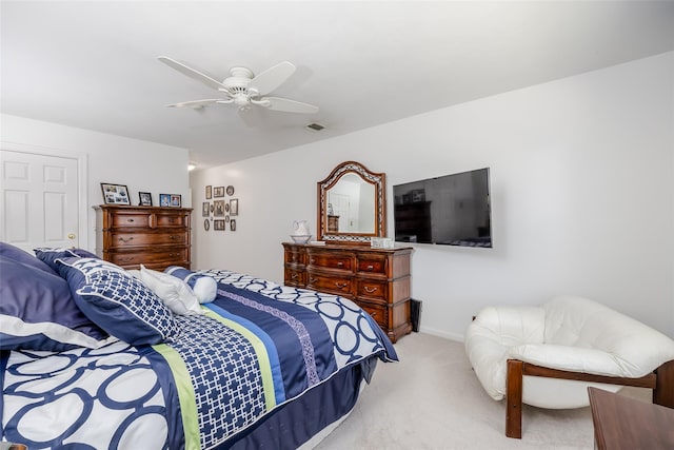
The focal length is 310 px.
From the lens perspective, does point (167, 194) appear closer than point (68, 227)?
No

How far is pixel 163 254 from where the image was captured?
13.4 ft

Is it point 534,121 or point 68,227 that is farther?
point 68,227

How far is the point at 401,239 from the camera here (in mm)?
3424

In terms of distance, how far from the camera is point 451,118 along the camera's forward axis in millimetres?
3250

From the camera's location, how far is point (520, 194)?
113 inches

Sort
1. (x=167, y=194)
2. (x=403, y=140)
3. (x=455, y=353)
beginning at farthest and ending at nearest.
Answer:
(x=167, y=194), (x=403, y=140), (x=455, y=353)

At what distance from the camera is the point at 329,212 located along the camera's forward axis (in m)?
4.30

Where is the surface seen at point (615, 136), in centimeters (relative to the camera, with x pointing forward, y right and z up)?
(244, 217, 69)

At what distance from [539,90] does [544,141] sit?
455 millimetres

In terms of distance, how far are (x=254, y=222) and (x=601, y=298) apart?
4642 millimetres

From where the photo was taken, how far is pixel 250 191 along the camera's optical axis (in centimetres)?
551

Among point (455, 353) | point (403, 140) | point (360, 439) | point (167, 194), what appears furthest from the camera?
point (167, 194)

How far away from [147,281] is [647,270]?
134 inches

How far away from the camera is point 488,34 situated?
6.53ft

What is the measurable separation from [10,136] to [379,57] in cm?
405

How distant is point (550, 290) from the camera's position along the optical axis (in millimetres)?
2752

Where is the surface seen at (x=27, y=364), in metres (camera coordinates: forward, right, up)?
(1.12, -1.11, -0.50)

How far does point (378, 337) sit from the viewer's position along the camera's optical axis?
194 cm

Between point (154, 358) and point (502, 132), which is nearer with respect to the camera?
point (154, 358)

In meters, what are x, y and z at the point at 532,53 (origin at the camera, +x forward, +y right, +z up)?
(2.24, 1.40, 1.23)

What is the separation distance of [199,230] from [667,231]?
677cm

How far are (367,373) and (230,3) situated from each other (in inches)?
89.8
